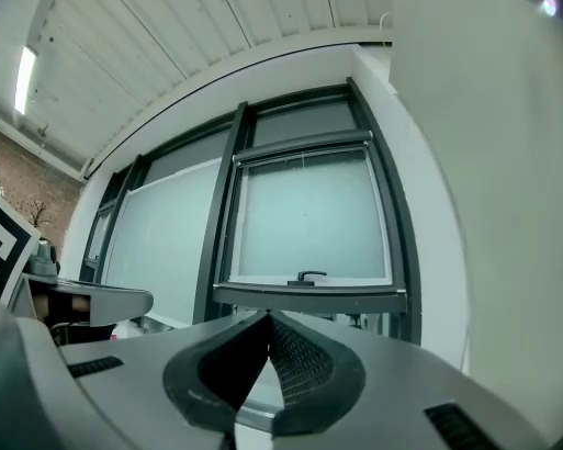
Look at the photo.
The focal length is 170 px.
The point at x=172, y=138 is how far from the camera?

The point at x=172, y=138 sits about 1556 mm away.

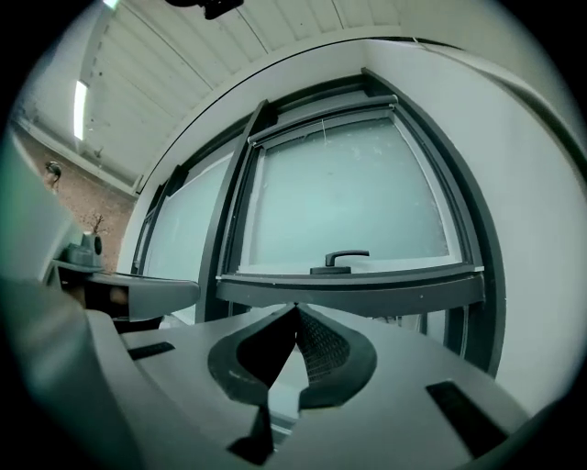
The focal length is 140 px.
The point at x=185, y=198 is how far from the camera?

The point at x=185, y=198 sits about 1077 mm away.

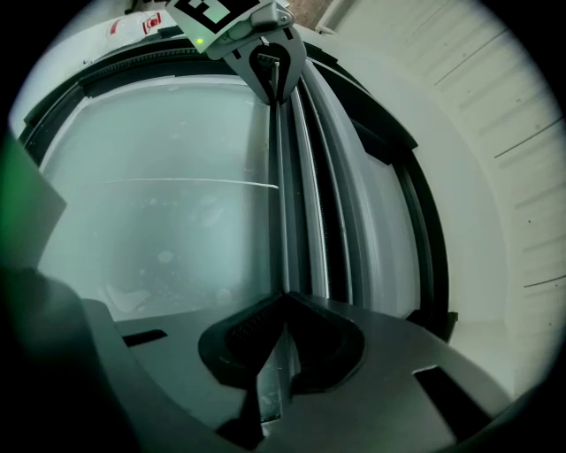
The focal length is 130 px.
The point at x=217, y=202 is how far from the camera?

The point at x=217, y=202 sits about 157 mm away.

